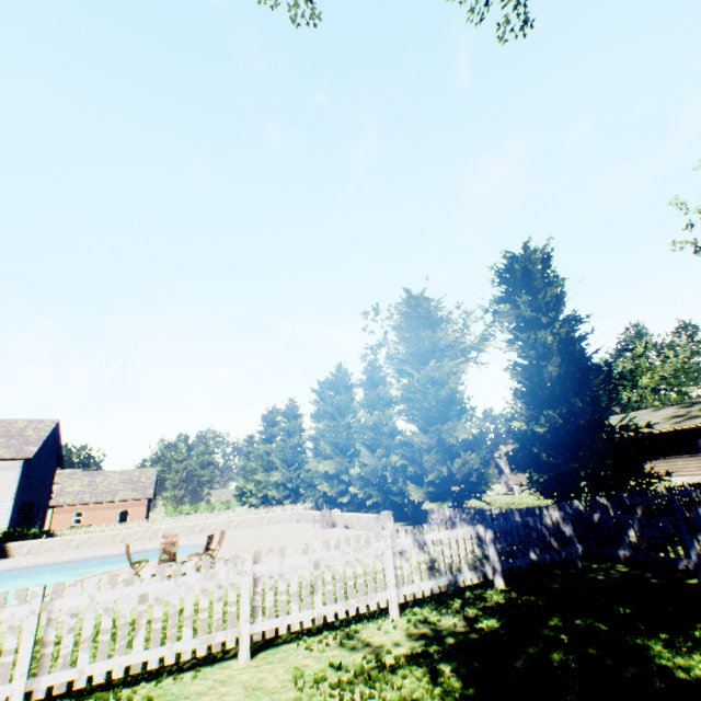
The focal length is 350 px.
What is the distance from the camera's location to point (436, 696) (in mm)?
3896

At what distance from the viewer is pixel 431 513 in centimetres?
1764

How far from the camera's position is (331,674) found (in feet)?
15.4

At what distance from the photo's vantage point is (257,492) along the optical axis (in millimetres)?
43188

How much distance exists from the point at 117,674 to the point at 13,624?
4.78 ft

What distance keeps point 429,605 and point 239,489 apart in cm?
5561

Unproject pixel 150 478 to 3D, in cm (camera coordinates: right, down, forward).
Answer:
(-2989, 1908, 5241)

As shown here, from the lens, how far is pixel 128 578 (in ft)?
16.6

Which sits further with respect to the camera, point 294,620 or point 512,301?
point 512,301

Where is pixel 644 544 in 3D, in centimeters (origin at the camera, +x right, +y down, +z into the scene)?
(671, 443, 799)

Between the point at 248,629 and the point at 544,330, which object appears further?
the point at 544,330

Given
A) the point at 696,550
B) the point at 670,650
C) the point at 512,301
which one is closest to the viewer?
the point at 670,650

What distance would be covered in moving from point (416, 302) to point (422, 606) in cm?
1641

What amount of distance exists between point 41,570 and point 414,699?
23779mm

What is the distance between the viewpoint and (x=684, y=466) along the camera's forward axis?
25.6 metres

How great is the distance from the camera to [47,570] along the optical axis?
1861 cm

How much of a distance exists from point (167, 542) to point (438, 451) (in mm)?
12323

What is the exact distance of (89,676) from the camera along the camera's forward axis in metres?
5.13

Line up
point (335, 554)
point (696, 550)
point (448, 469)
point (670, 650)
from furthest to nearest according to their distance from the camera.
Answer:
point (448, 469)
point (696, 550)
point (335, 554)
point (670, 650)

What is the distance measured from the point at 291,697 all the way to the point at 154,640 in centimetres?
218

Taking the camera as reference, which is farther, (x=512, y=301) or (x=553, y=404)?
(x=512, y=301)

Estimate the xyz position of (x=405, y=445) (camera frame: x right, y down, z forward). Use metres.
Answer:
(3.13, 5.36, 19.83)

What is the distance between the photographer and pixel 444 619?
616cm
